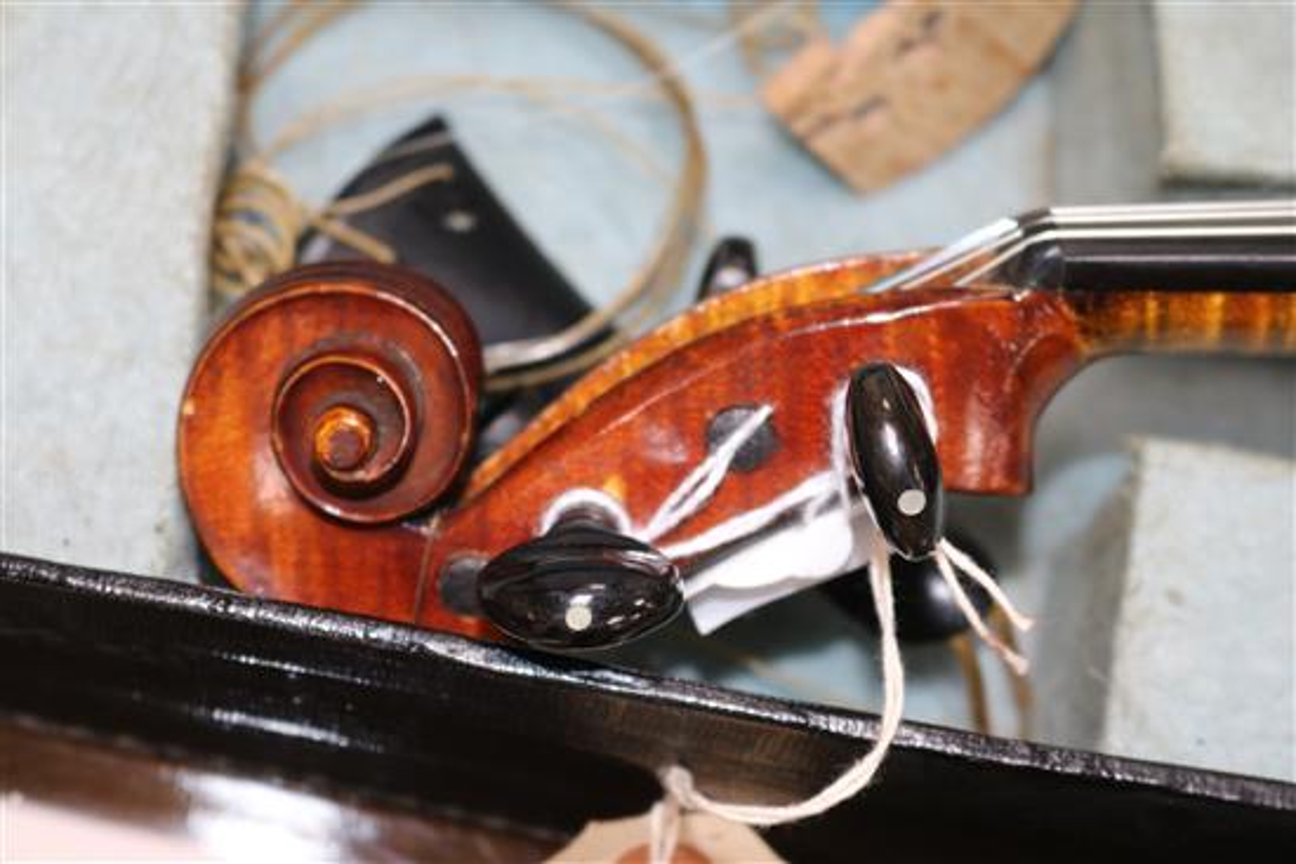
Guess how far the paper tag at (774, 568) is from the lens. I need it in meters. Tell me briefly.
0.297 metres or so.
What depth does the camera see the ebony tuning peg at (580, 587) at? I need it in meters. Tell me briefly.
About 0.271 metres from the camera.
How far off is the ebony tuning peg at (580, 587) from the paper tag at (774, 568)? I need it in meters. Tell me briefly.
They're about 0.035 metres apart.
